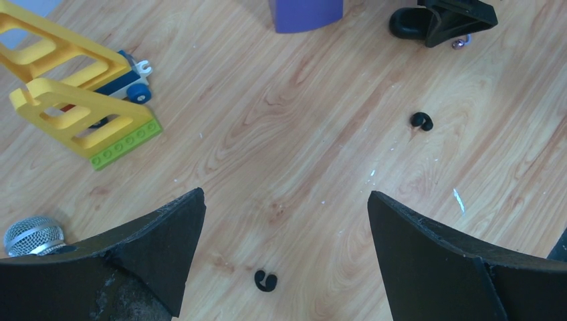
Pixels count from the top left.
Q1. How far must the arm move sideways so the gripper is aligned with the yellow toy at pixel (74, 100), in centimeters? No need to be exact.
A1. Left by 20 centimeters.

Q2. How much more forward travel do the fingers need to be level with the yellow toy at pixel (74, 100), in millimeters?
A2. Around 132 millimeters.

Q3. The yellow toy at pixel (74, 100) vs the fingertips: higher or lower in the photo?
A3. Higher.

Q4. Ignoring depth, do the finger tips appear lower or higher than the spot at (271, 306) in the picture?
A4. Higher.

